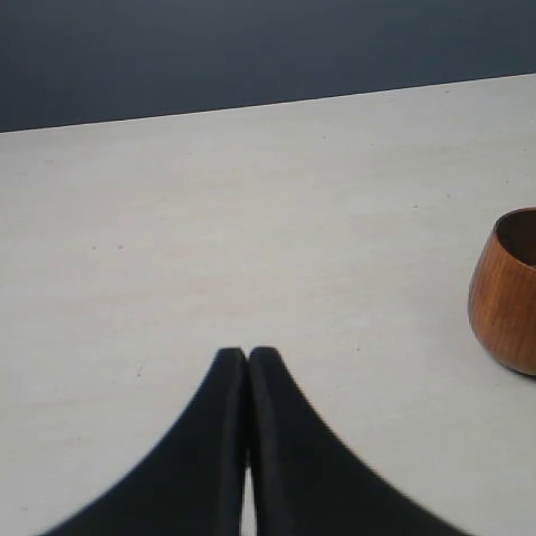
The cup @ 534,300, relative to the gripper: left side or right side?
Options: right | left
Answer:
right
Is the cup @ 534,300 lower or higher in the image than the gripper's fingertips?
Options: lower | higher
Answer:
higher
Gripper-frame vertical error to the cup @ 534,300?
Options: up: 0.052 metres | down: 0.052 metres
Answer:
down: 0.052 metres
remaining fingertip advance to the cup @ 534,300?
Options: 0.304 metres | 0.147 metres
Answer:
0.147 metres
